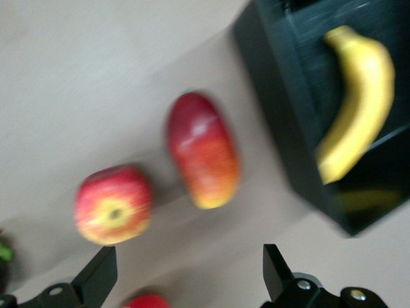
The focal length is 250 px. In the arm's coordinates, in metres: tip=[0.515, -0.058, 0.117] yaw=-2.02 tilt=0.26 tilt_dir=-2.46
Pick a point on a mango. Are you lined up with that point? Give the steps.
Mango: at (203, 149)
Spot straight below the gripper: (172, 191)
Gap right in the image ~ 0.025 m
Gap up in the image ~ 0.056 m
Image right, in the arm's axes = (cos(yaw), sin(yaw)) = (cos(-2.02), sin(-2.02)) = (-0.434, -0.901)
Image up, in the arm's axes = (-sin(yaw), cos(yaw)) = (0.901, -0.434)
Move = gap right * image right + gap up * image up = 0.025 * (-0.434, -0.901) + 0.056 * (0.901, -0.434) = (0.040, -0.047) m
Target = tip + move = (0.515, -0.058) + (0.040, -0.047) = (0.555, -0.105) m
Length of the move = sqrt(0.040**2 + (-0.047)**2) = 0.062 m
Lined up (within 0.02 m)? 0.062 >= 0.02, so no
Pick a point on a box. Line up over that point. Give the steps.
Box: at (276, 121)
Spot straight below the gripper: (172, 191)
Gap right in the image ~ 0.109 m
Gap up in the image ~ 0.077 m
Image right, in the arm's axes = (cos(yaw), sin(yaw)) = (cos(-2.02), sin(-2.02)) = (-0.434, -0.901)
Image up, in the arm's axes = (-sin(yaw), cos(yaw)) = (0.901, -0.434)
Move = gap right * image right + gap up * image up = 0.109 * (-0.434, -0.901) + 0.077 * (0.901, -0.434) = (0.022, -0.132) m
Target = tip + move = (0.515, -0.058) + (0.022, -0.132) = (0.537, -0.190) m
Length of the move = sqrt(0.022**2 + (-0.132)**2) = 0.134 m
Lined up before the move (within 0.02 m)? 0.134 >= 0.02, so no
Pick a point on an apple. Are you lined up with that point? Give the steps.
Apple: at (113, 203)
Spot straight below the gripper: (172, 191)
Gap right in the image ~ -0.055 m
Gap up in the image ~ 0.016 m, ignoring height (the point only appears below the landing spot because of the viewpoint)
Image right, in the arm's axes = (cos(yaw), sin(yaw)) = (cos(-2.02), sin(-2.02)) = (-0.434, -0.901)
Image up, in the arm's axes = (-sin(yaw), cos(yaw)) = (0.901, -0.434)
Move = gap right * image right + gap up * image up = -0.055 * (-0.434, -0.901) + 0.016 * (0.901, -0.434) = (0.038, 0.043) m
Target = tip + move = (0.515, -0.058) + (0.038, 0.043) = (0.553, -0.015) m
Length of the move = sqrt(0.038**2 + 0.043**2) = 0.057 m
Lined up (within 0.02 m)? 0.057 >= 0.02, so no
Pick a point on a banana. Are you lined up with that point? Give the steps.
Banana: at (359, 121)
Spot straight below the gripper: (172, 191)
Gap right in the image ~ 0.222 m
Gap up in the image ~ 0.074 m
Image right, in the arm's axes = (cos(yaw), sin(yaw)) = (cos(-2.02), sin(-2.02)) = (-0.434, -0.901)
Image up, in the arm's axes = (-sin(yaw), cos(yaw)) = (0.901, -0.434)
Move = gap right * image right + gap up * image up = 0.222 * (-0.434, -0.901) + 0.074 * (0.901, -0.434) = (-0.030, -0.232) m
Target = tip + move = (0.515, -0.058) + (-0.030, -0.232) = (0.485, -0.290) m
Length of the move = sqrt((-0.030)**2 + (-0.232)**2) = 0.234 m
Lined up (within 0.02 m)? 0.234 >= 0.02, so no
